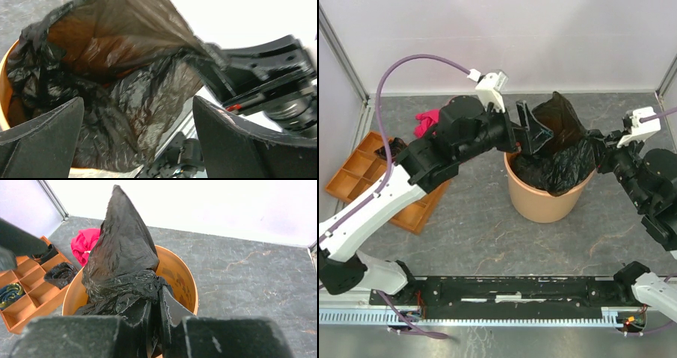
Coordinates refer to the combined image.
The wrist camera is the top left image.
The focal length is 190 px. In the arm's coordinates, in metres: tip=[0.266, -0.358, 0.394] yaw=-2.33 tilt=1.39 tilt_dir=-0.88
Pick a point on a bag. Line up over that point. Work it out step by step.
Bag: pixel (126, 68)
Where the gripper would land: (48, 149)
Gap right in the image ~ 0.042 m
Gap up in the image ~ 0.087 m
Image right, in the arm's axes = (cos(yaw), sin(yaw)) = (cos(-2.33), sin(-2.33)) = (-0.688, -0.725)
Image up, in the arm's axes = (-sin(yaw), cos(yaw)) = (0.725, -0.688)
Move = gap right * image right + gap up * image up = 0.042 * (-0.688, -0.725) + 0.087 * (0.725, -0.688) = (0.034, -0.090) m
New position = tip + move = (0.266, -0.358) + (0.034, -0.090) = (0.300, -0.448) m
Length of the move = sqrt(0.034**2 + (-0.090)**2) = 0.096 m
Lined up already (within 0.02 m)? 0.096 >= 0.02, so no
